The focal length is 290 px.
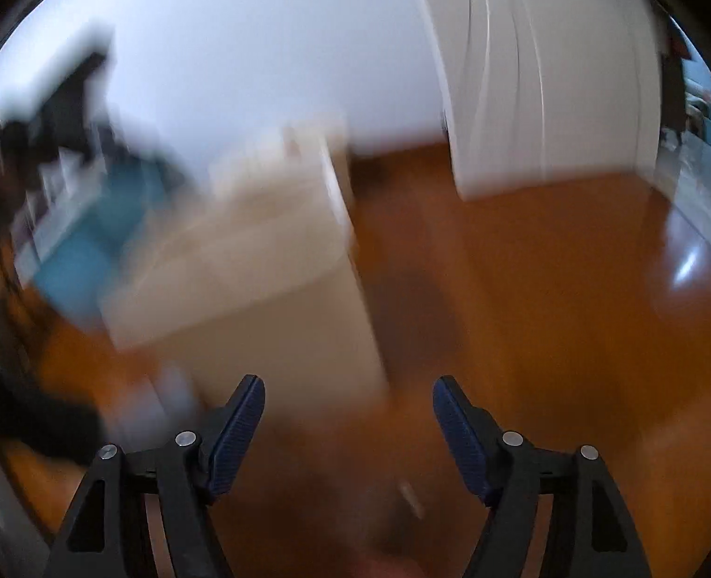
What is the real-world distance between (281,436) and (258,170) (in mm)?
510

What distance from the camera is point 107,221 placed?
1.738 feet

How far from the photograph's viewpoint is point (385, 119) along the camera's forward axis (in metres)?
0.781

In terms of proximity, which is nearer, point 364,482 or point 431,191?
point 364,482

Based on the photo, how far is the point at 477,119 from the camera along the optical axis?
1.724ft

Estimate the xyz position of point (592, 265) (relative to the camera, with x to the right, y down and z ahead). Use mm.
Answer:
(460, -54, 423)

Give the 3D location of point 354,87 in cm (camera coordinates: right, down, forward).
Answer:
(0.2, -58.8, 69.9)

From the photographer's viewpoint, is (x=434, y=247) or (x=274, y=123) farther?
(x=274, y=123)

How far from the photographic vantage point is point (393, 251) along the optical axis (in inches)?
22.68

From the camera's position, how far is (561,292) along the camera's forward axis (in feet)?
1.337

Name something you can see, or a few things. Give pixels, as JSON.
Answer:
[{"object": "bin", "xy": [266, 302]}]

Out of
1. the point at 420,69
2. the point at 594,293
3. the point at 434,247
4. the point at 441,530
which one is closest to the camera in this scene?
the point at 441,530

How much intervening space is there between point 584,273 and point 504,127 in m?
0.373

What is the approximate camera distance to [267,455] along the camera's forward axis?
0.349 meters

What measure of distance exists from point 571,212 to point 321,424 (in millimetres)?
695

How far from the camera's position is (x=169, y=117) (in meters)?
0.664

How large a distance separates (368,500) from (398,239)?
1.580ft

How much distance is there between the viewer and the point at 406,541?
9.24 inches
